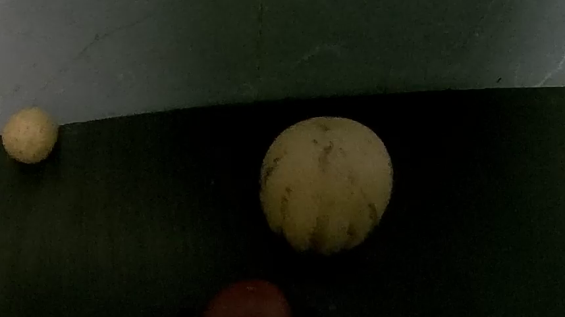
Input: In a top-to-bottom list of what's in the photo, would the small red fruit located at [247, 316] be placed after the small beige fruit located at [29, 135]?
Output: yes
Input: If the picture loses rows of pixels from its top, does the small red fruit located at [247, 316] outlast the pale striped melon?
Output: yes
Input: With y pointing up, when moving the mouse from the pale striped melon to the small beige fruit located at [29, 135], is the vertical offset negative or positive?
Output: positive
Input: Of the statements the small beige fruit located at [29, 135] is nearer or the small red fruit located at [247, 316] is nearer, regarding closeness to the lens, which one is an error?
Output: the small beige fruit is nearer
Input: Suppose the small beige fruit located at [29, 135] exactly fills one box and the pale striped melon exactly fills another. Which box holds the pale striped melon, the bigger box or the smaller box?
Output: the bigger box
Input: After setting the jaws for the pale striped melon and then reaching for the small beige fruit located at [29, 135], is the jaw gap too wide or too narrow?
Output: too wide
